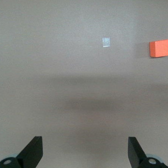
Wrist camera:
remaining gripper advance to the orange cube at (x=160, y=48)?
0.302 m
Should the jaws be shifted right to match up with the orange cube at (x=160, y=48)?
yes
